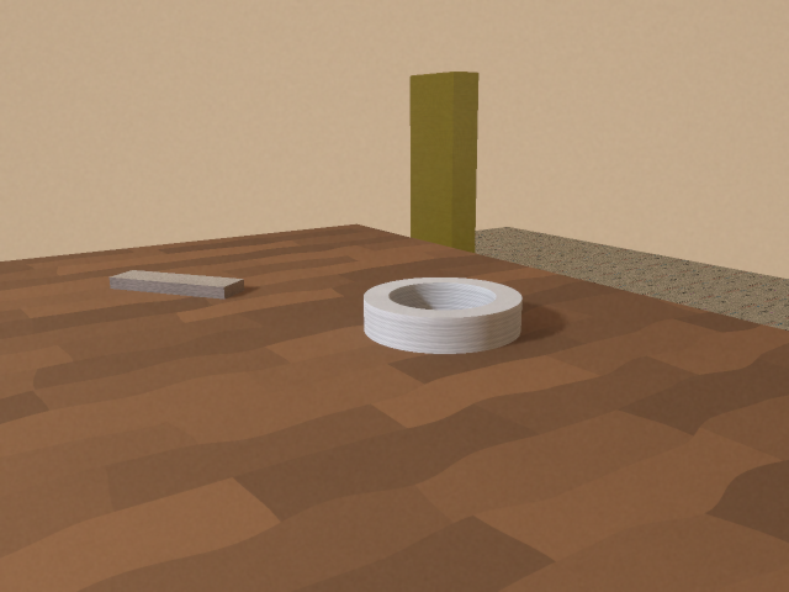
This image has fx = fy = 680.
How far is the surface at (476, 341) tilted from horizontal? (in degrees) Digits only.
90
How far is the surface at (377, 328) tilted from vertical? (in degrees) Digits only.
0
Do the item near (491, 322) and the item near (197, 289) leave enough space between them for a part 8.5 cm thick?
yes
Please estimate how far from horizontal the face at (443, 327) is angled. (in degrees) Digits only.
90
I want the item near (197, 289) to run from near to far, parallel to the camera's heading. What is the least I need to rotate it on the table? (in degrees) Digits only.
70
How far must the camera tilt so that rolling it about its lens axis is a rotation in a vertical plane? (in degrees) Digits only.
15
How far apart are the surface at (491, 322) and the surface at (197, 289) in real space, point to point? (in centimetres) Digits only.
26.9
